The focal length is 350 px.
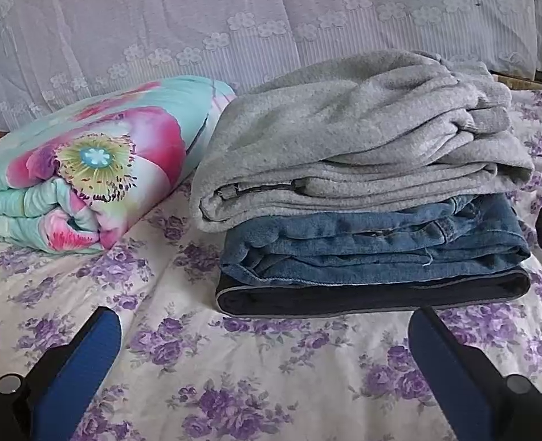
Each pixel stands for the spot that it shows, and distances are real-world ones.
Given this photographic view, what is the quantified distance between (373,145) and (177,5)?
57.3cm

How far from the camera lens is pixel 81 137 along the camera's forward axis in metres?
0.343

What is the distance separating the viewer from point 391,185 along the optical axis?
226mm

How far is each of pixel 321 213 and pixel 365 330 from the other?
0.288ft

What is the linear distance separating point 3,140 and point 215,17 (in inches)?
18.17

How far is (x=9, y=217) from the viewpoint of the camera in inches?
13.79

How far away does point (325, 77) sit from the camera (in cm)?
31.6

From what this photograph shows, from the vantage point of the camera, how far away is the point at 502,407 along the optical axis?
2.27 inches

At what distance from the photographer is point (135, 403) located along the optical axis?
18.4 centimetres

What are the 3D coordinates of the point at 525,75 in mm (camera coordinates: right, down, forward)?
(475, -264, 481)

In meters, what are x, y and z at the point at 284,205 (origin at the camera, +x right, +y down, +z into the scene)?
(0.009, -0.011, 0.245)

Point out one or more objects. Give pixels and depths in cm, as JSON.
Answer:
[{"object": "folded floral quilt", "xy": [84, 176], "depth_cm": 30.3}, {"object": "flowered bedsheet", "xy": [267, 409], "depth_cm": 18.2}]

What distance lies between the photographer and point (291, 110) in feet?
0.925

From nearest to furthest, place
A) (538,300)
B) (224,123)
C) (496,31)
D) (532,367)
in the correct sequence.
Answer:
(532,367), (538,300), (224,123), (496,31)

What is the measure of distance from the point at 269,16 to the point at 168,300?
54.4cm

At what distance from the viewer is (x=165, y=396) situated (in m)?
0.190

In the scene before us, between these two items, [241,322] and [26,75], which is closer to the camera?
[241,322]

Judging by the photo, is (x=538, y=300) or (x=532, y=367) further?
(x=538, y=300)
